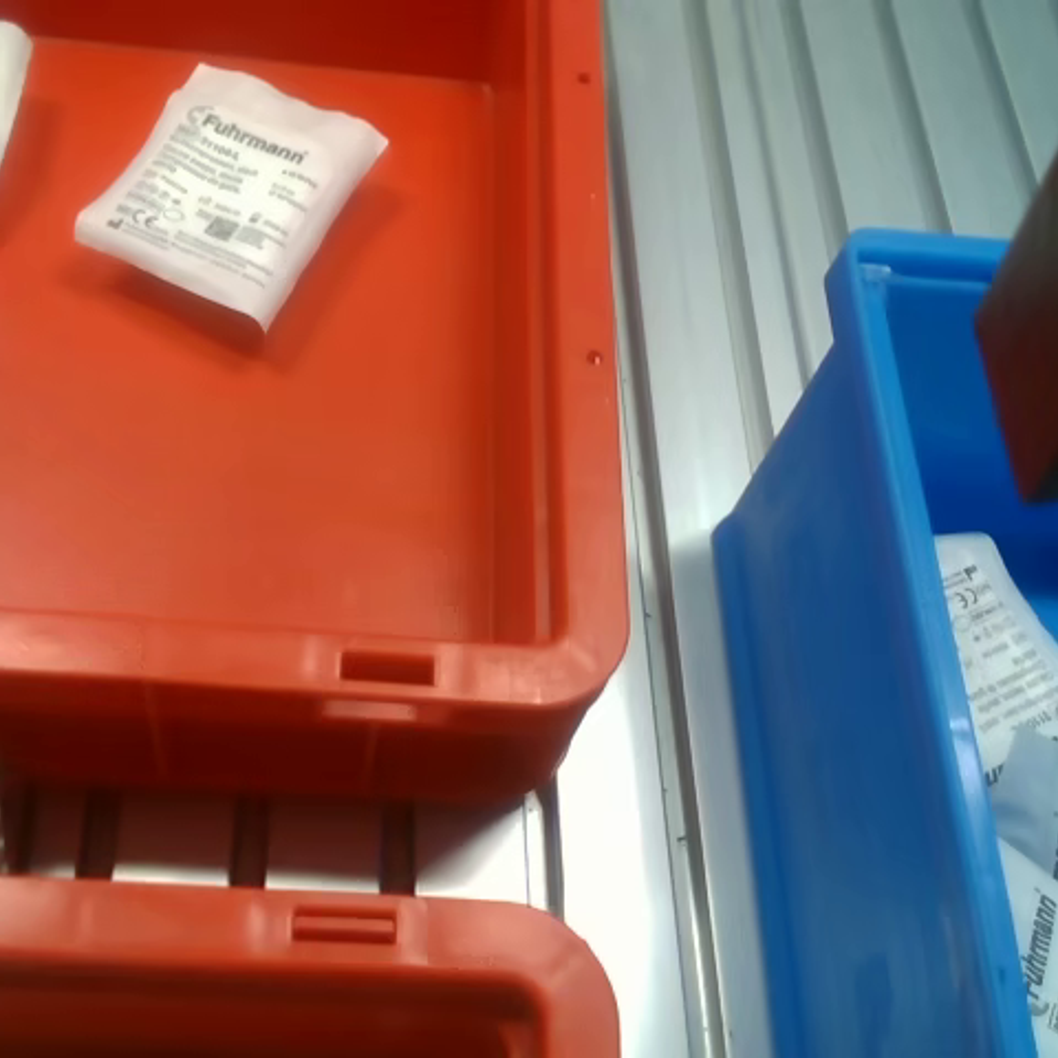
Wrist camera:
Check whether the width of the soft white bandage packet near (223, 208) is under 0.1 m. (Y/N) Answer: Y
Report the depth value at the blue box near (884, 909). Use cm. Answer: 29.1 cm
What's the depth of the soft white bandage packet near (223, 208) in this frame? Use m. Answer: 0.427 m
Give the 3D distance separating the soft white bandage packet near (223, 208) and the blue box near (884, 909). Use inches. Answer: 11.0 in
